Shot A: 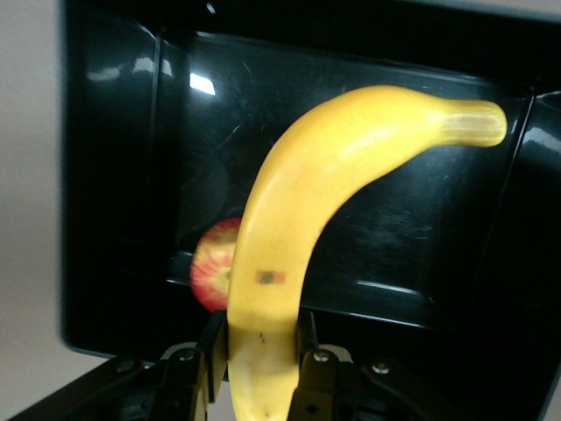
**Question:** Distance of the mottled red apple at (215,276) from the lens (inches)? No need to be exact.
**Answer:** 10 inches

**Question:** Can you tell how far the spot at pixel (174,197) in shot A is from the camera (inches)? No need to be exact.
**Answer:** 12 inches

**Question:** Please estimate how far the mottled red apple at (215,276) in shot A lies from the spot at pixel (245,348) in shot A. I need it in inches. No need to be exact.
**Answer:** 4 inches

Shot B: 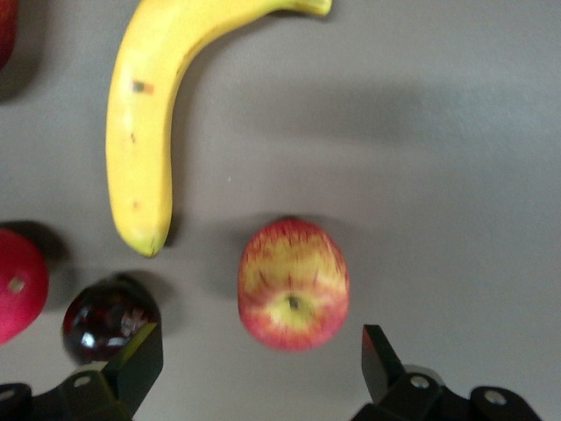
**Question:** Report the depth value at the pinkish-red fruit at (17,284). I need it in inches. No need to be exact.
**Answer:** 8 inches

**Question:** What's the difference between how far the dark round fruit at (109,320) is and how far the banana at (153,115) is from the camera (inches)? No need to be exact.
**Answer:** 1 inch

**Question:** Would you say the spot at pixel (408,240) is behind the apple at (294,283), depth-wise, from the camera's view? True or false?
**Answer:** True

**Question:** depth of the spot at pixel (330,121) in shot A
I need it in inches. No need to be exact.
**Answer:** 5 inches

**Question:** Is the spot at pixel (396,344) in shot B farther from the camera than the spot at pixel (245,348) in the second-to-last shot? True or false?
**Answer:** True

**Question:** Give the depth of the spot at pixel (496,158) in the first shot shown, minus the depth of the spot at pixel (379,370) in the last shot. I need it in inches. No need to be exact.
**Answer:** 6 inches

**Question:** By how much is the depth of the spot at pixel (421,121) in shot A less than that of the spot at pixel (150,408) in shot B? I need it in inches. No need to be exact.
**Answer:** 6 inches

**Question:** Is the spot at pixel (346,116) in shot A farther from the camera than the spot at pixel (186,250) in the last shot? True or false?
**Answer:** False

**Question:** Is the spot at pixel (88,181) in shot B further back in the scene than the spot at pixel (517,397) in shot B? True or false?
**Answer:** True

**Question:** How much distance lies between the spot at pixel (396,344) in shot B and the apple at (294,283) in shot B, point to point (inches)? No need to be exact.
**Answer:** 6 inches

